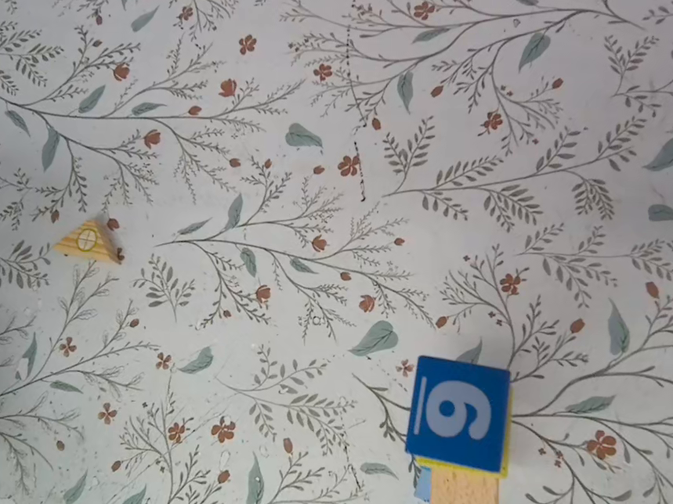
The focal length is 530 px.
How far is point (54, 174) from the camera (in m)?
0.451
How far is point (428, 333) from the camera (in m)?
0.354
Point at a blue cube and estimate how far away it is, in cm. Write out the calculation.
Position in the image: (463, 396)
Edge pixels: (410, 408), (508, 421)
Apparent size = √((508 − 410)² + (421 − 408)²) = 99 px
Actual size ≈ 3.0 cm
Distance = focal length × actual size / apparent size = 530 × 3.0 / 99 = 16.1 cm
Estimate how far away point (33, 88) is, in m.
0.480
